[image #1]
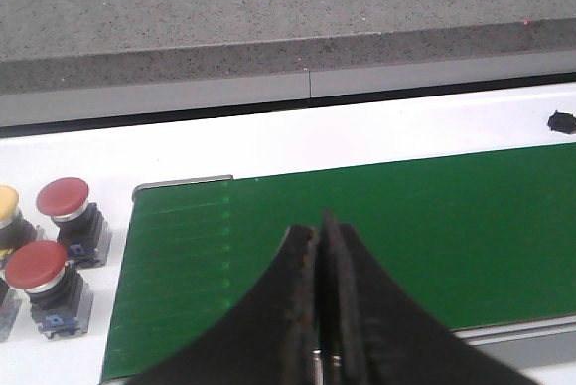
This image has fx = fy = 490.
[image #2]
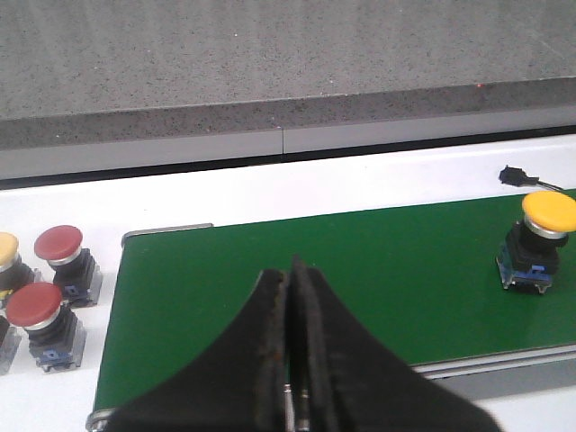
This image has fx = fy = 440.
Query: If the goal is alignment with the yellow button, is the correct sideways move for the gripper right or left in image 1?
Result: left
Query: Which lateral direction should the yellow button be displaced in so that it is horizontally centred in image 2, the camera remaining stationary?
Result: left
